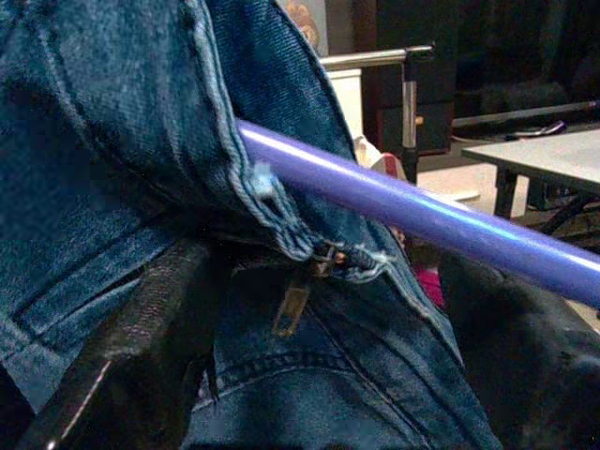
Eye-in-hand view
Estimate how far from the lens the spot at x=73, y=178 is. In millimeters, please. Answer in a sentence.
The spot at x=73, y=178 appears at a camera distance of 89 millimetres.
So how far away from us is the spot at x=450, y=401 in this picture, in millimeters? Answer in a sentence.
From the lens, the spot at x=450, y=401 is about 120 millimetres away.
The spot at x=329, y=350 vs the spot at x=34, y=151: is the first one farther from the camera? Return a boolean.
True
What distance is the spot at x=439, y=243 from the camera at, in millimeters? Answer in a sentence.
Looking through the camera, the spot at x=439, y=243 is about 67 millimetres away.
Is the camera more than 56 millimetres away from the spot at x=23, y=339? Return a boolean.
True
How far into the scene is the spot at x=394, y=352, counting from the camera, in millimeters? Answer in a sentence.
In this image, the depth of the spot at x=394, y=352 is roughly 117 millimetres.
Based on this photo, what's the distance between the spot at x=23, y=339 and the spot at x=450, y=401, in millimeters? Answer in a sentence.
Going straight from the spot at x=23, y=339 to the spot at x=450, y=401 covers 124 millimetres.
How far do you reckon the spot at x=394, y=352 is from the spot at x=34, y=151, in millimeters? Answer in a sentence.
Between the spot at x=394, y=352 and the spot at x=34, y=151, the distance is 109 millimetres.
